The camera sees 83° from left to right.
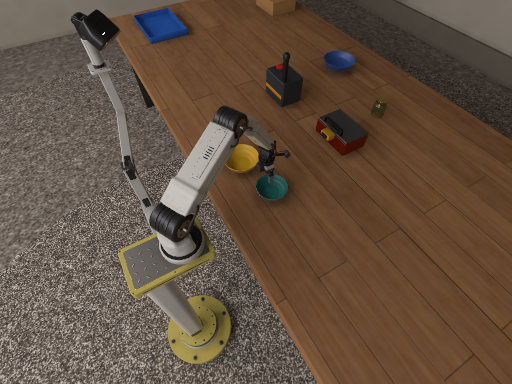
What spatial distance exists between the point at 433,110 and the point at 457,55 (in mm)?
2516

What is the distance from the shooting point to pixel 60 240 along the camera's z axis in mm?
2022

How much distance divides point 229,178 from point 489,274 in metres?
1.09

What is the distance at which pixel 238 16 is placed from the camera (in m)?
2.30

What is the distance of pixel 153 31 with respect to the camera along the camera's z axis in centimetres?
213.9

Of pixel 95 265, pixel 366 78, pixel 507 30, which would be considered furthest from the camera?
pixel 507 30

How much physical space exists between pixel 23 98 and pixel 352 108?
326.3cm

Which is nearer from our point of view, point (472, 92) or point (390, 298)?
point (390, 298)

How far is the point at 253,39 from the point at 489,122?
94.39 inches

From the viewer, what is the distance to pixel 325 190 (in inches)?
50.84

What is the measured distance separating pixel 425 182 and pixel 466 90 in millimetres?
2495

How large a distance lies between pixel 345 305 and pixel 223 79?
1444 millimetres

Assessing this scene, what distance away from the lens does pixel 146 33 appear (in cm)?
203.9

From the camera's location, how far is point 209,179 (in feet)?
2.53

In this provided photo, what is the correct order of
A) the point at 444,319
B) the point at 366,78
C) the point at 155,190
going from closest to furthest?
the point at 444,319, the point at 366,78, the point at 155,190

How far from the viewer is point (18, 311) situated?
68.70 inches

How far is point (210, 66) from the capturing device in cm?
187.5

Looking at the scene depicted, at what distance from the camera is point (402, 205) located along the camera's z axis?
1245 millimetres

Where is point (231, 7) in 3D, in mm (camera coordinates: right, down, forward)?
(-204, -1535, 2393)

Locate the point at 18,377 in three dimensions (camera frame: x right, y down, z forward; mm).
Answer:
(-1278, 998, 1548)

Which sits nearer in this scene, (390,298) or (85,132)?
(390,298)

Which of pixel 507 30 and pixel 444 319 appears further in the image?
pixel 507 30

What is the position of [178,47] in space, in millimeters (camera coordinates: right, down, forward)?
(-543, -1012, 2015)
